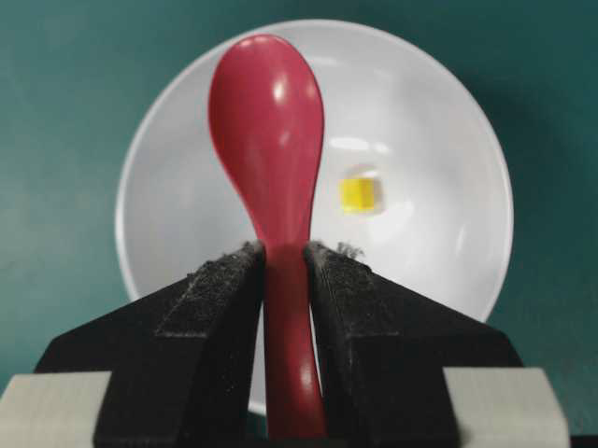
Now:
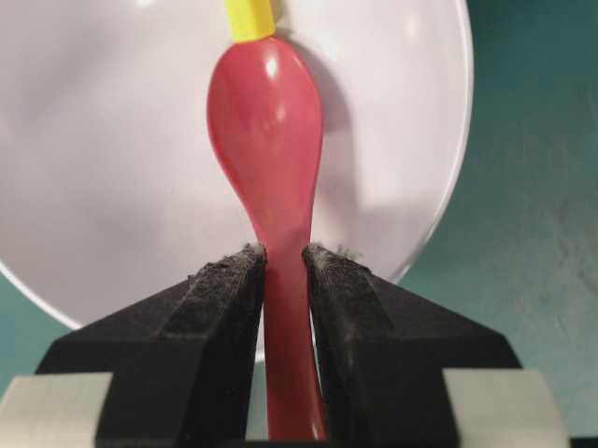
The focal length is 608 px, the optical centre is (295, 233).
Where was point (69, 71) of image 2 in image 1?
[208, 198]
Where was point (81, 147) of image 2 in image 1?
[202, 252]
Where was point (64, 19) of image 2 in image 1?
[215, 164]
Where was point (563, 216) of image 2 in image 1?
[555, 373]
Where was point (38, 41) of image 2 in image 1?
[196, 174]
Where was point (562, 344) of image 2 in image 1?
out of view
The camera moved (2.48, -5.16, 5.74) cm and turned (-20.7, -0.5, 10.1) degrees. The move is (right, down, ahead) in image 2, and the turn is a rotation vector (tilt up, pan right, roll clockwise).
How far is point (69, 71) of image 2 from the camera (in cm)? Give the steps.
Match in image 1: (208, 198)
Lens distortion: small
Corrected for the turn = (208, 198) rotated by (20.7, 0.5, -10.1) degrees = (180, -19)
Parallax in x = 180 - 69 = 111 px
Pixels from centre = 180 - 295 = -115 px
Depth = (focal length · move right - pixels from centre · move ahead) / parallax = (608 · 2.48 - (-115) · 5.74) / 111 = (1507.84 - (-660.1)) / 111 = 2167.94 / 111 = 19.5 cm
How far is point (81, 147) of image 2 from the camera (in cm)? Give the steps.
Match in image 1: (202, 252)
Lens distortion: small
Corrected for the turn = (202, 252) rotated by (20.7, 0.5, -10.1) degrees = (188, 43)
Parallax in x = 188 - 81 = 107 px
Pixels from centre = 188 - 295 = -107 px
Depth = (focal length · move right - pixels from centre · move ahead) / parallax = (608 · 2.48 - (-107) · 5.74) / 107 = (1507.84 - (-614.18)) / 107 = 2122.02 / 107 = 19.8 cm
